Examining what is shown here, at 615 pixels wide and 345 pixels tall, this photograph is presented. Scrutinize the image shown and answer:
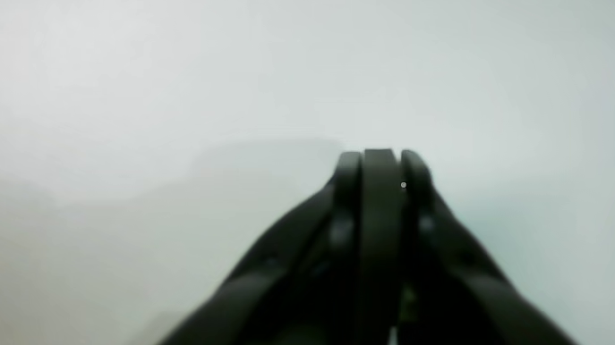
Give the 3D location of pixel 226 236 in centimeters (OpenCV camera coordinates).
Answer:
(-2.3, 1.9, 14.6)

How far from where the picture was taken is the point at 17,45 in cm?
14.2

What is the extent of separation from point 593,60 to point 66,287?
0.574ft

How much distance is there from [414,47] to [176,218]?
0.09 meters

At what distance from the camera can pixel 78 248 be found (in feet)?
0.47

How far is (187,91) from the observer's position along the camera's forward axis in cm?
14.5

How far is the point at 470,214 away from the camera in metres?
0.15

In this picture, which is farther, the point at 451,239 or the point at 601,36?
the point at 601,36

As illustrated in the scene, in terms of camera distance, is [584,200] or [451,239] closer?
[451,239]

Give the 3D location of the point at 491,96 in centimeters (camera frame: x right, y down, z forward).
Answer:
(5.9, -2.4, 15.1)

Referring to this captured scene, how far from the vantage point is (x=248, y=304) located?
7.5 centimetres

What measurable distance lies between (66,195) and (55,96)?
0.03m

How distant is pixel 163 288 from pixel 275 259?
0.226 ft

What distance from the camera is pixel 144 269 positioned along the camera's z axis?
0.14m

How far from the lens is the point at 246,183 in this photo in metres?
0.15

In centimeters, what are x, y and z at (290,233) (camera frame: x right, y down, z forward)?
(-0.3, 1.2, 9.4)

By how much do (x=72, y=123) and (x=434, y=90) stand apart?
0.10 meters

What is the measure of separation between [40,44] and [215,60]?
0.04 metres

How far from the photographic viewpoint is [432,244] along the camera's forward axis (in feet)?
0.28

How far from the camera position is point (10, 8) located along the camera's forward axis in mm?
142

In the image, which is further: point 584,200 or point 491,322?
point 584,200
